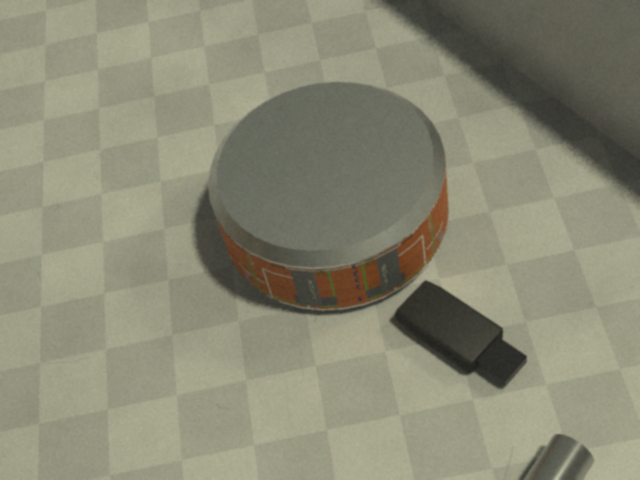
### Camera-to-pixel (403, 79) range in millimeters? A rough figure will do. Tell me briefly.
About 419mm.

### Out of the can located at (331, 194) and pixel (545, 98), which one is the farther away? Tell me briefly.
My answer is pixel (545, 98).

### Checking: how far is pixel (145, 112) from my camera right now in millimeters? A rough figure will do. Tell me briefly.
429mm or so.

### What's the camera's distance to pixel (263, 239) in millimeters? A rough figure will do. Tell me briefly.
336mm.

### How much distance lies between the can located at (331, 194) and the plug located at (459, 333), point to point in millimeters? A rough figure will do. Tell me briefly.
64mm or so.

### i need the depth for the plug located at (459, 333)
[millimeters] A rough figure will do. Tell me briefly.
Close to 335mm.

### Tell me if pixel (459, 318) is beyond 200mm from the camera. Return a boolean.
True

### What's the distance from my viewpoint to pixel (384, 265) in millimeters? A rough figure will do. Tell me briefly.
Approximately 338mm.

